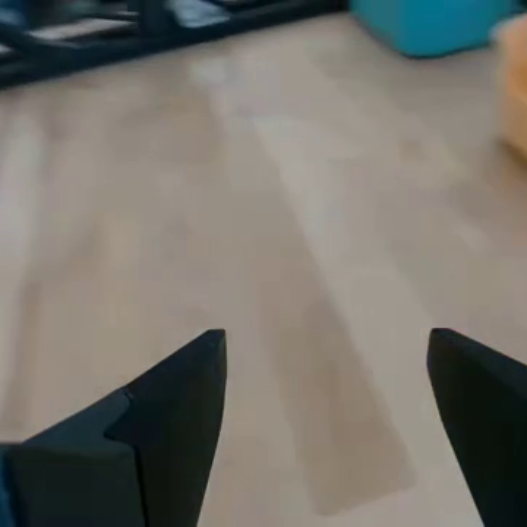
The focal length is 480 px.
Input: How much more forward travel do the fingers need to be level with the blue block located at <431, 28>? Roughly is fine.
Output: Close to 41 centimetres.
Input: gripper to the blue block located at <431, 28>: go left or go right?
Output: Right, I think.
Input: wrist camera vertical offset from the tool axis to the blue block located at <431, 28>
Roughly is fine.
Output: That's 11 centimetres up, gripper frame.
